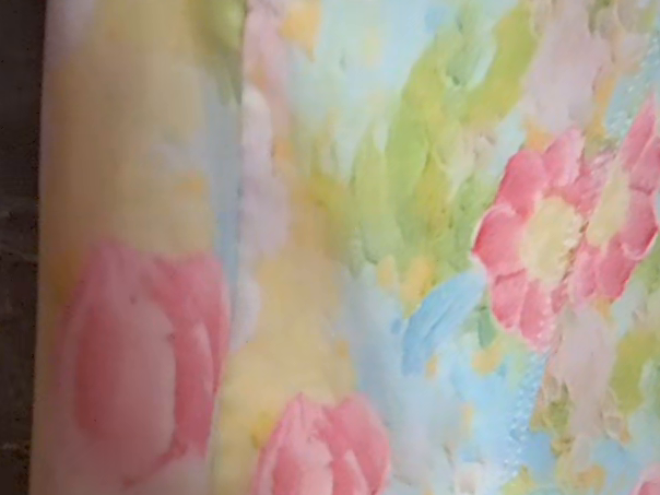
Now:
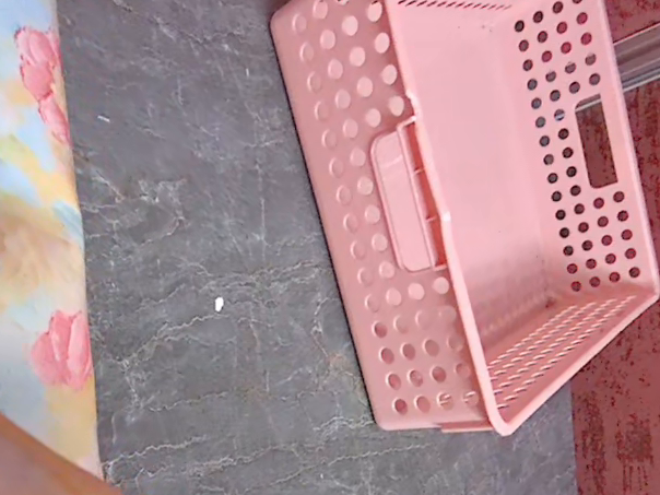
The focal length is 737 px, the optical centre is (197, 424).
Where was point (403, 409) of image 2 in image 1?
out of view
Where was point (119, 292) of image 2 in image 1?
out of view
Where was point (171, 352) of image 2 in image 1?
out of view
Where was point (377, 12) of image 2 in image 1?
out of view
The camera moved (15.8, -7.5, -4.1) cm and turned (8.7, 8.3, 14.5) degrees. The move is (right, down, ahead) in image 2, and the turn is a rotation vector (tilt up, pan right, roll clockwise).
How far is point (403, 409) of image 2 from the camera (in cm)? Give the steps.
In image 1: out of view, so can't triangulate
Estimated depth: about 43.7 cm
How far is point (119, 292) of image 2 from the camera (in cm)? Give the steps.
In image 1: out of view, so can't triangulate
Estimated depth: about 33.2 cm
